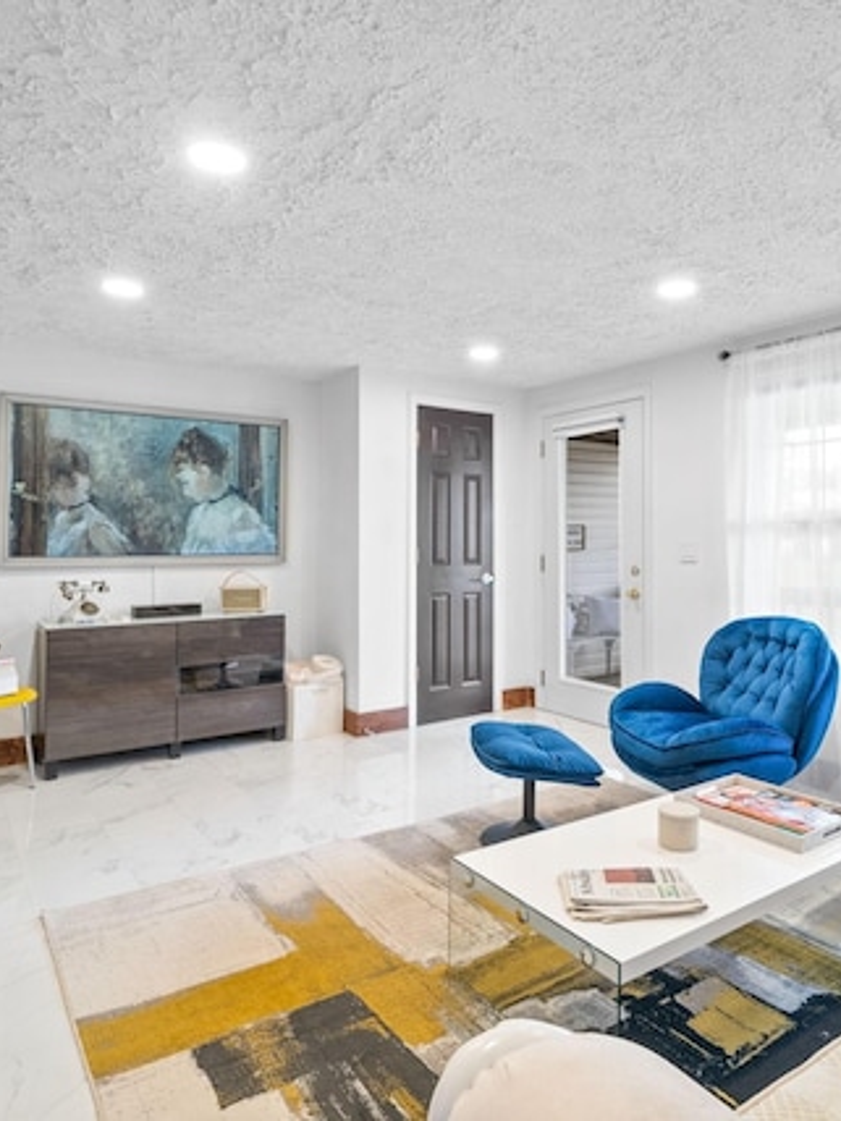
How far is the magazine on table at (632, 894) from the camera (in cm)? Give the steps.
Endpoints: (562, 899), (696, 891)
Actual size ~ 31.9 cm
Apparent size = sqrt((696 - 562)**2 + (899 - 891)**2) = 134 px
Focal length ~ 760 px
Distance = focal length * actual size / apparent size = 760 * 31.9 / 134 = 180.9 cm
